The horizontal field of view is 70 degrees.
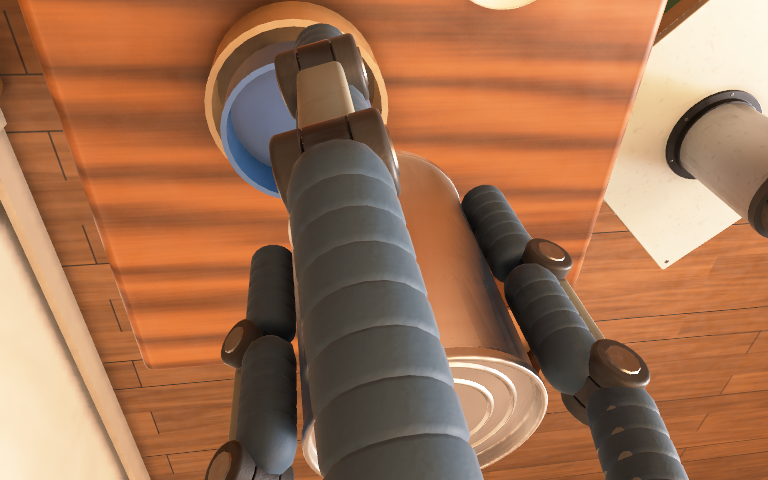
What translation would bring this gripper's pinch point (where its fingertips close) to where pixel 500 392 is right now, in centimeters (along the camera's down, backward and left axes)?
(5.5, 2.8, -3.8)

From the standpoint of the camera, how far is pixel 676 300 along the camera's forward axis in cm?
190.3

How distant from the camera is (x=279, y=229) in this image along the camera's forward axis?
0.545m

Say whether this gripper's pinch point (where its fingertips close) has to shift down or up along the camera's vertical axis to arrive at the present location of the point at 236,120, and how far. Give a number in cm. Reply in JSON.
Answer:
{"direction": "up", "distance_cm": 7.7}

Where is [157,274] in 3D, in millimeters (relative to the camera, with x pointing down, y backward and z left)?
(35, -556, 231)

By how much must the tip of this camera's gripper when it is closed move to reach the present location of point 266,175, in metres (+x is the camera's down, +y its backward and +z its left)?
(-0.037, -0.252, 0.086)

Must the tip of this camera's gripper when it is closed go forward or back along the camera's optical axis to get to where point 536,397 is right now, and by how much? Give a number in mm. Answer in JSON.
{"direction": "back", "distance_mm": 24}

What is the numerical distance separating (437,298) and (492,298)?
2.0 centimetres

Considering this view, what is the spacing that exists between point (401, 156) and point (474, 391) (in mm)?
85

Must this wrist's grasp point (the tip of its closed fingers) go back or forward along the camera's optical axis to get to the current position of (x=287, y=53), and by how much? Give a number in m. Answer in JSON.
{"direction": "back", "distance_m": 0.059}

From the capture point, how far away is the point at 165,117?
46.0 centimetres

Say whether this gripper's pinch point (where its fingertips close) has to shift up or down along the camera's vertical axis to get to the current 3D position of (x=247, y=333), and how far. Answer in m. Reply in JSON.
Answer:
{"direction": "down", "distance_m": 0.041}

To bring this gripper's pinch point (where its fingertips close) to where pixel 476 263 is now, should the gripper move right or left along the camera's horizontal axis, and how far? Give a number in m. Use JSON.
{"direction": "right", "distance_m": 0.033}

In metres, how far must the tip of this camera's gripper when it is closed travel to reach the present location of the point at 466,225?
0.035

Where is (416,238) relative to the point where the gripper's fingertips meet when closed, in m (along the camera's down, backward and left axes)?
(0.013, 0.018, -0.015)

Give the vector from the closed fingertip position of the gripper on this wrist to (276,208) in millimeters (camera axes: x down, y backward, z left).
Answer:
(-17, -354, 98)

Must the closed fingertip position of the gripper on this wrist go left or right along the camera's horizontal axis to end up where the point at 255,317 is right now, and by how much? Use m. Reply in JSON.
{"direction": "left", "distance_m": 0.033}

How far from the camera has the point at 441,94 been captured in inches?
19.02

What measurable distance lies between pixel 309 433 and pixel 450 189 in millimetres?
98

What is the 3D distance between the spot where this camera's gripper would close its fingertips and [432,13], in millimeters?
318
